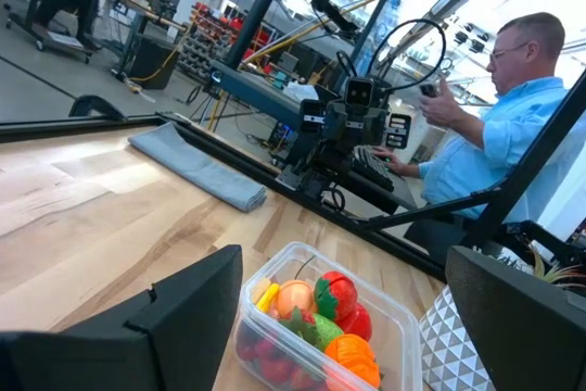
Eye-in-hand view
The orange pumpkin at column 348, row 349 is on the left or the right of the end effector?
For the orange pumpkin at column 348, row 349, it's right.
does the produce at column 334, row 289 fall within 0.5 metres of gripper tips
Yes.
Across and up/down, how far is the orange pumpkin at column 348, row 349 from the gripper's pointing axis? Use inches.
Aligning the claw with the orange pumpkin at column 348, row 349 in the gripper frame takes 0.8 inches to the right and 6.7 inches down.
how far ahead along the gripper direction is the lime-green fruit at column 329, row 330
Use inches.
That'd be 6.6 inches.
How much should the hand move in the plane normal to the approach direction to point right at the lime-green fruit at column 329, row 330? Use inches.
It's 0.1 inches to the right and 6.7 inches down in the gripper's frame.
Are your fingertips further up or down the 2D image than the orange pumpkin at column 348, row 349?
In the 2D image, the fingertips appear further up.
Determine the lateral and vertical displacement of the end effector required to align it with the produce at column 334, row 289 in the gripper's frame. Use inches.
In gripper coordinates, pointing the fingers straight at the produce at column 334, row 289 calls for a shift of 0.4 inches to the right and 5.9 inches down.
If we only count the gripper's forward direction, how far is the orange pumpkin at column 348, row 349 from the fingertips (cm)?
14.5 centimetres from the fingertips.
